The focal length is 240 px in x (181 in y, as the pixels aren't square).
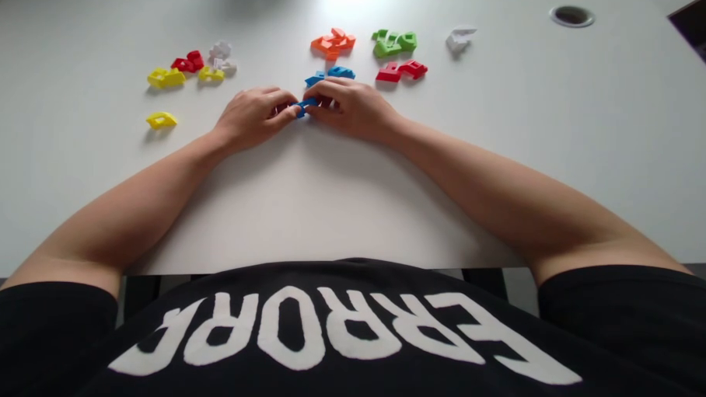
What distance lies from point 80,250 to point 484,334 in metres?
0.372

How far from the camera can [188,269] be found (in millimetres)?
262

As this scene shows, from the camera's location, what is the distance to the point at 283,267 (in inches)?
11.12

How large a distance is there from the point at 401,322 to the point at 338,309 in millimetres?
50

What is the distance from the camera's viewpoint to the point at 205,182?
0.920 ft

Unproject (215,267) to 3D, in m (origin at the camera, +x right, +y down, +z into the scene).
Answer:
(-0.161, 0.111, 0.269)

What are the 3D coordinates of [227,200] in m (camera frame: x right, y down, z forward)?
(-0.156, 0.005, 0.281)

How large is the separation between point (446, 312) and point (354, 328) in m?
0.104

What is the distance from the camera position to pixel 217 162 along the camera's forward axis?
0.278 metres

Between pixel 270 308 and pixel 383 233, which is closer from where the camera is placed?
pixel 270 308

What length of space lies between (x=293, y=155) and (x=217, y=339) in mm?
266

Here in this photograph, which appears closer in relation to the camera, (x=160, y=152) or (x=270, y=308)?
(x=270, y=308)

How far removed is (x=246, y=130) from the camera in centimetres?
26.8

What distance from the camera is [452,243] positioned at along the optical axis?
34.8 centimetres

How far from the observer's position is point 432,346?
0.662ft

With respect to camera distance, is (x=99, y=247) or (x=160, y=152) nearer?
(x=99, y=247)

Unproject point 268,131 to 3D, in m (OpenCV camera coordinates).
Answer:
(-0.104, -0.115, 0.287)

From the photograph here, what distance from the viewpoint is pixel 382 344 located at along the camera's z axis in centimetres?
19.1

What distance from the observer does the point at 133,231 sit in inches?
8.44

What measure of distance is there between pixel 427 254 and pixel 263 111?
302mm

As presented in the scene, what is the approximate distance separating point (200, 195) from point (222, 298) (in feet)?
0.519
